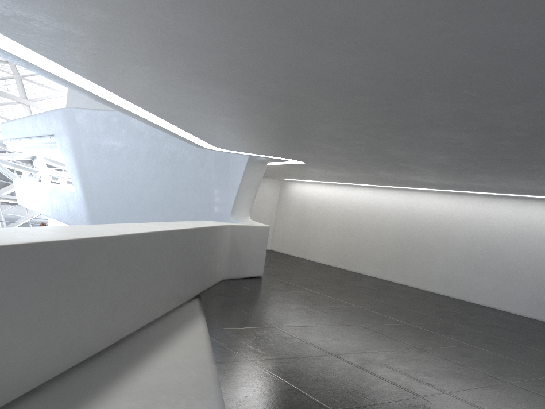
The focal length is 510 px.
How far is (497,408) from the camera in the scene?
7279 millimetres

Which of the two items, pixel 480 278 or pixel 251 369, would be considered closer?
pixel 251 369

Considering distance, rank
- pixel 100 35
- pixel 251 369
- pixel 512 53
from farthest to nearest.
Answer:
pixel 251 369
pixel 100 35
pixel 512 53

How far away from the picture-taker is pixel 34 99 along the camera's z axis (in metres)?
51.2

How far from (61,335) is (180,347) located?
2.49m

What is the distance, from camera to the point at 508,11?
346cm

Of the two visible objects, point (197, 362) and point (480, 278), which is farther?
point (480, 278)

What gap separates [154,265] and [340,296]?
773 cm

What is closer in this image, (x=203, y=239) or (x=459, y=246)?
(x=203, y=239)

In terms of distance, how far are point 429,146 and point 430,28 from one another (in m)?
6.07

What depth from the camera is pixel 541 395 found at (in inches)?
323

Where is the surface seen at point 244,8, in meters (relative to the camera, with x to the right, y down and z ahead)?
(-0.22, -1.51, 3.94)

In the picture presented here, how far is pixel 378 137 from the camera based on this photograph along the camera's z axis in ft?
30.7

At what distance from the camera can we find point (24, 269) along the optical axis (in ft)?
17.0

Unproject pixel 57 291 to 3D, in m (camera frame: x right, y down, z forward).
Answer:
(-2.50, 1.01, 5.86)

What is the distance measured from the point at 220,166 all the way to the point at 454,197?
29.6 ft

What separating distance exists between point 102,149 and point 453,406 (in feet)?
67.4

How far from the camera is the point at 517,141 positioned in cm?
809

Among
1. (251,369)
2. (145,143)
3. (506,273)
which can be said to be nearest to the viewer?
(251,369)

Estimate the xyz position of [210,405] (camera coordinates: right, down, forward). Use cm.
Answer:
(-75, 243, 611)

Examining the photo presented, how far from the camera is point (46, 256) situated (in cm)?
553

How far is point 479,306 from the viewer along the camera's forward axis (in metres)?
17.5

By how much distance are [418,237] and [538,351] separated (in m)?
8.92
